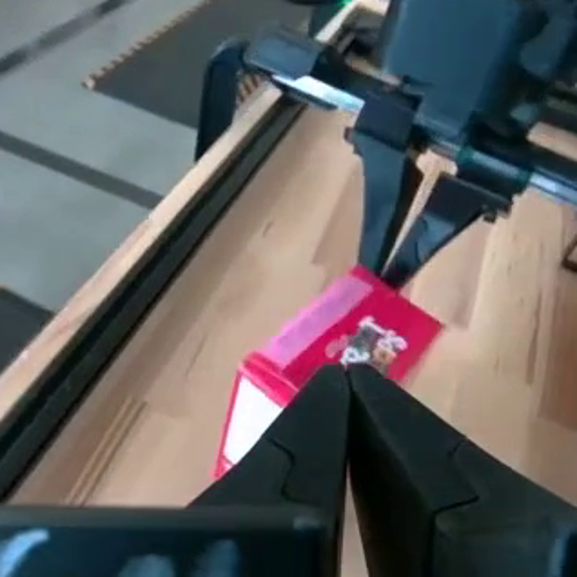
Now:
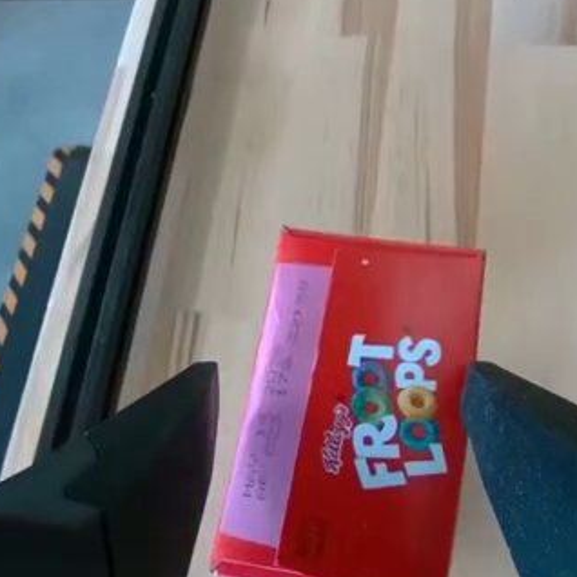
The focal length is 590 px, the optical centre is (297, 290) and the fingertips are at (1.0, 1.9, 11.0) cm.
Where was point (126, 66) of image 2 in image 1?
[155, 220]
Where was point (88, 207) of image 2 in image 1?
[89, 295]
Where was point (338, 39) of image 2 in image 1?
[309, 263]
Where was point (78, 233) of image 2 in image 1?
[74, 310]
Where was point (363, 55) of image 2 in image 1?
[323, 279]
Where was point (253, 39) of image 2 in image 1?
[252, 241]
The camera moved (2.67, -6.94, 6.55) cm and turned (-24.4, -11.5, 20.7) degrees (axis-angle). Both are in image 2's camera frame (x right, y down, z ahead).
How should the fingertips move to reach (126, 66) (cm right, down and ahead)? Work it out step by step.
In image 1: (155, 220)
Lens distortion: small
With the camera's turn undone = (155, 220) rotated by (24.4, 11.5, -20.7) degrees = (199, -11)
Disparity in y = -11 - 66 = -77 px
Pixels from centre = -11 - 290 = -301 px
Depth = (focal length × move down - pixels from centre × move ahead) / disparity = (590 × (-6.94) - (-301) × 6.55) / (-77) = (-4094.6 - (-1971.55)) / (-77) = -2123.05 / (-77) = 27.6 cm
Right of the camera = (x - centre x) × depth / focal length = (126 - 297) × 27.6 / 590 = -8.0 cm
Down from the camera = (y - centre y) × depth / focal length = (66 - 290) × 27.6 / 590 = -10.5 cm
From the fingertips = (right, down, depth) - fingertips = (-8.0, -10.5, 27.6) - (1.0, 1.9, 11.0) = (-9.0, -12.4, 16.6) cm
If I closed now, would that point be between the fingertips? no
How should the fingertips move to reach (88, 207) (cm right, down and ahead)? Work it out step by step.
In image 1: (89, 295)
Lens distortion: small
With the camera's turn undone = (89, 295) rotated by (24.4, 11.5, -20.7) degrees = (174, 97)
Disparity in y = 97 - 207 = -110 px
Pixels from centre = 97 - 290 = -193 px
Depth = (focal length × move down - pixels from centre × move ahead) / disparity = (590 × (-6.94) - (-193) × 6.55) / (-110) = (-4094.6 - (-1264.15)) / (-110) = -2830.45 / (-110) = 25.7 cm
Right of the camera = (x - centre x) × depth / focal length = (88 - 297) × 25.7 / 590 = -9.1 cm
Down from the camera = (y - centre y) × depth / focal length = (207 - 290) × 25.7 / 590 = -3.6 cm
From the fingertips = (right, down, depth) - fingertips = (-9.1, -3.6, 25.7) - (1.0, 1.9, 11.0) = (-10.1, -5.5, 14.7) cm
If I closed now, would that point be between the fingertips? no
